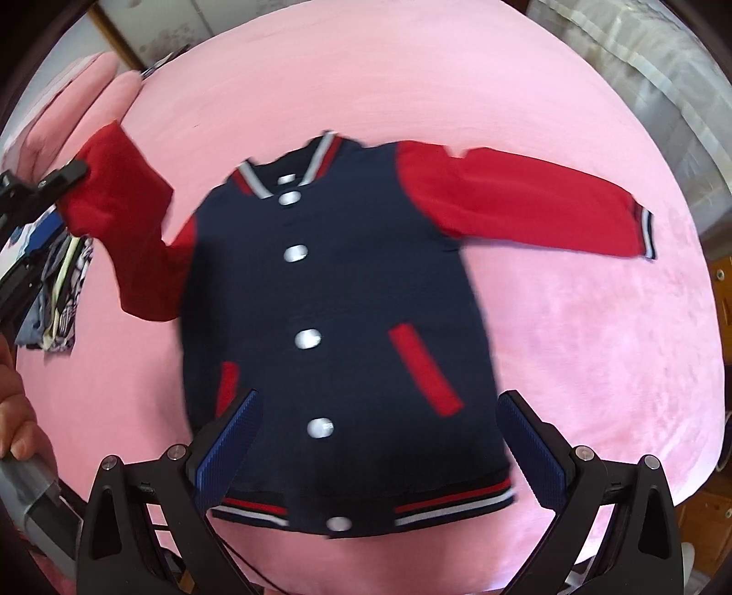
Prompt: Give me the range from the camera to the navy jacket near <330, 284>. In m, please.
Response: The depth is 0.223 m.

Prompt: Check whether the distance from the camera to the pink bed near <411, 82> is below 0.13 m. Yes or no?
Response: No

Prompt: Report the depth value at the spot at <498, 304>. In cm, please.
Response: 20.4 cm, roughly.

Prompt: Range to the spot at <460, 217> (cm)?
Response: Approximately 21.6 cm.

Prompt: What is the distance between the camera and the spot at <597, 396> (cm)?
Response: The depth is 17.4 cm.

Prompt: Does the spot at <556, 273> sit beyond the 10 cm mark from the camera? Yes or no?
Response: Yes

